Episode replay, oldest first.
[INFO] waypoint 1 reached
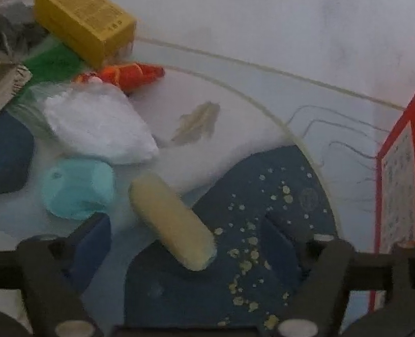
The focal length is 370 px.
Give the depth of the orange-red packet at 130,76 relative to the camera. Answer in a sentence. The orange-red packet at 130,76 sits 20.9 centimetres from the camera.
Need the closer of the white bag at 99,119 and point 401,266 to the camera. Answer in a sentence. Of the white bag at 99,119 and point 401,266, the shallower in depth is point 401,266.
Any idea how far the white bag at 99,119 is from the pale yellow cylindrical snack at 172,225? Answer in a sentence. Measured in 3D, the distance from the white bag at 99,119 to the pale yellow cylindrical snack at 172,225 is 6.8 centimetres.
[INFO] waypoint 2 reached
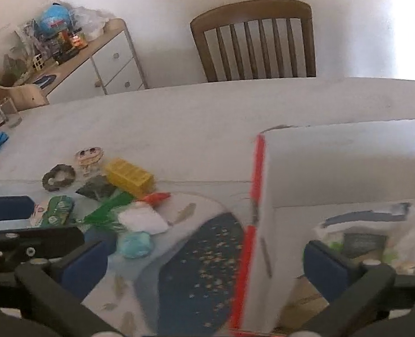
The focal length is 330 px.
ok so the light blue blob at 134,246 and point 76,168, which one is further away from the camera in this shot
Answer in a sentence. Of the light blue blob at 134,246 and point 76,168, the one with the larger depth is point 76,168.
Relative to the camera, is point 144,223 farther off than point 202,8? No.
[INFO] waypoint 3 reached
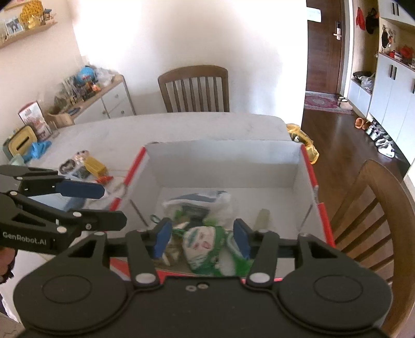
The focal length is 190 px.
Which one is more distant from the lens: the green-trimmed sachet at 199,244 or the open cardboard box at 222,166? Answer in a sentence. Ranking the green-trimmed sachet at 199,244 and the open cardboard box at 222,166 by depth, the farther comes out as the open cardboard box.
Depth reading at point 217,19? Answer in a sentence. The depth of point 217,19 is 85.8 centimetres.
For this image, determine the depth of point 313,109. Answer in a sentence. The distance between the lens and point 313,109 is 204.7 centimetres.
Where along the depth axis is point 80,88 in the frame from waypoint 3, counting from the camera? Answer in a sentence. Measured from the camera, point 80,88 in the frame from waypoint 3 is 103.8 centimetres away.
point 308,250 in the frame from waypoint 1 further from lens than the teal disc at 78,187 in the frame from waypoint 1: No.
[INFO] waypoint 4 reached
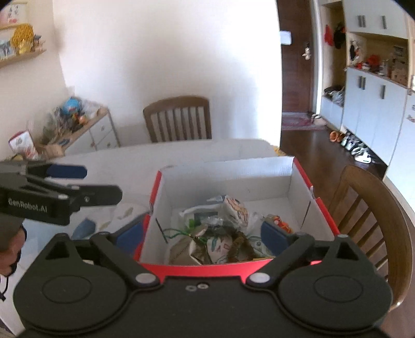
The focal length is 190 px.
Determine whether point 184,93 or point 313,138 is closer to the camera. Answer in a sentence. Depth-wise, of point 184,93 and point 313,138, the nearer is point 184,93.
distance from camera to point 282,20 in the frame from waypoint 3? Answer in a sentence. In camera coordinates, point 282,20 in the frame from waypoint 3 has a depth of 77.9 centimetres.
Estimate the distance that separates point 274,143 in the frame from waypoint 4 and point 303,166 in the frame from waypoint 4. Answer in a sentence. In the real scene, point 274,143 in the frame from waypoint 4 and point 303,166 in the frame from waypoint 4 are separated by 53.2 centimetres, point to point.
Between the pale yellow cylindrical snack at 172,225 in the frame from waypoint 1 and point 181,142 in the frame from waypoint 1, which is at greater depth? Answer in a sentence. Of the pale yellow cylindrical snack at 172,225 in the frame from waypoint 1 and point 181,142 in the frame from waypoint 1, the more distant from the viewpoint is point 181,142 in the frame from waypoint 1.
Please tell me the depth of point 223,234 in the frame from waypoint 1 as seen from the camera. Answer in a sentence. Seen from the camera, point 223,234 in the frame from waypoint 1 lies at a depth of 18.5 centimetres.
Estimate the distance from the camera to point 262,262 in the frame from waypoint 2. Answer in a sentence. The camera sees point 262,262 in the frame from waypoint 2 at a depth of 27.0 centimetres.
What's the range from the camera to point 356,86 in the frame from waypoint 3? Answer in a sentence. The distance from the camera to point 356,86 in the frame from waypoint 3 comes out to 177.7 centimetres.
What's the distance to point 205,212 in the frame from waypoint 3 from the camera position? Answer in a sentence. Point 205,212 in the frame from waypoint 3 appears at a camera distance of 28.5 centimetres.
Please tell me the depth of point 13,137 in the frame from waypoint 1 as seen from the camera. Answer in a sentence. The range from the camera to point 13,137 in the frame from waypoint 1 is 20.5 centimetres.
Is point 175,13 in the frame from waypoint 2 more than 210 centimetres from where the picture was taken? No.
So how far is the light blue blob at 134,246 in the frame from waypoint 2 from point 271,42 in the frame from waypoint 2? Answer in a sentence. The segment joining the light blue blob at 134,246 in the frame from waypoint 2 and point 271,42 in the frame from waypoint 2 has a length of 104.7 centimetres.
